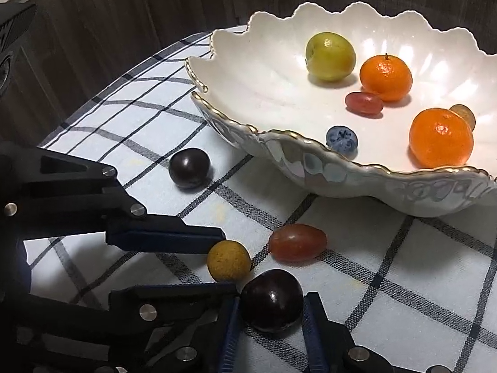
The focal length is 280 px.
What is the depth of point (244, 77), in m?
0.215
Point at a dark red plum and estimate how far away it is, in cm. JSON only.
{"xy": [272, 306], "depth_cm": 11.2}
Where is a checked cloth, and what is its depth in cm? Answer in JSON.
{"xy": [448, 300], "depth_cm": 12.1}
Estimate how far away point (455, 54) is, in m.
0.201
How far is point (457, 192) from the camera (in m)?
0.088
